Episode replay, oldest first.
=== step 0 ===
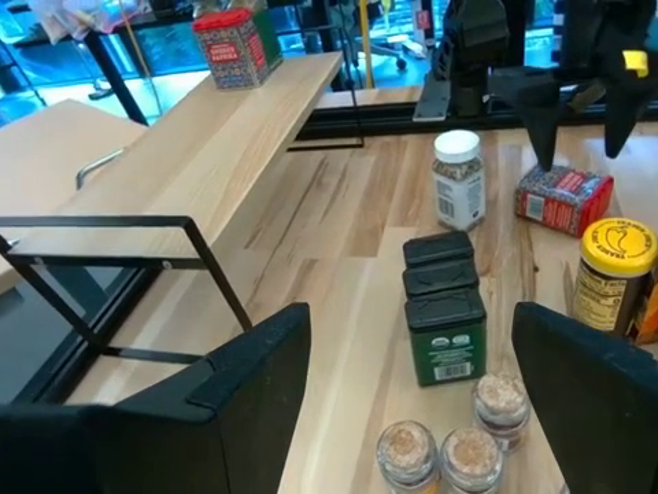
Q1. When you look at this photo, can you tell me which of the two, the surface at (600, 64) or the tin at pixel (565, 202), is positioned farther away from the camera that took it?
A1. The tin at pixel (565, 202) sits farther back.

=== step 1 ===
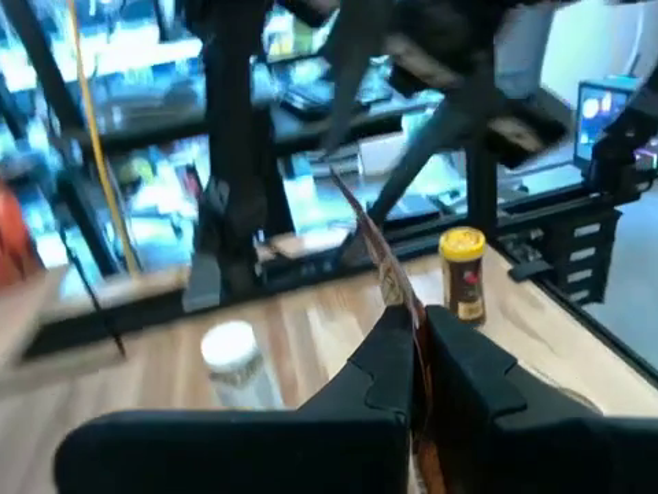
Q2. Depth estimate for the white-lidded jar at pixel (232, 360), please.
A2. Close to 0.373 m.

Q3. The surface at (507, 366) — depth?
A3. Close to 0.068 m.

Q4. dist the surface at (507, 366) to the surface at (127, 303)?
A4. My estimate is 0.679 m.

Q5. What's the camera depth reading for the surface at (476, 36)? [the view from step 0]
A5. It's about 0.561 m away.

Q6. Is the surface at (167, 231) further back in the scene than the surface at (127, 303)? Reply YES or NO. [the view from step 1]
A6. YES

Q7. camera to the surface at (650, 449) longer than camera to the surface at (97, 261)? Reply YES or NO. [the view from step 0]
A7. NO

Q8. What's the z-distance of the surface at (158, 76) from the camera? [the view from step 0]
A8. 3.523 m.

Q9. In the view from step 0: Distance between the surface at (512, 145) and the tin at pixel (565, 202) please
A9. I get 0.196 m.

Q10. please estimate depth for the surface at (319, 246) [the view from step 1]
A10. Maybe 0.709 m.

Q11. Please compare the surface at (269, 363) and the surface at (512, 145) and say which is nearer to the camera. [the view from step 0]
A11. The surface at (269, 363) is closer to the camera.

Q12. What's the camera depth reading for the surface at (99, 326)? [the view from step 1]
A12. I'd say 0.624 m.

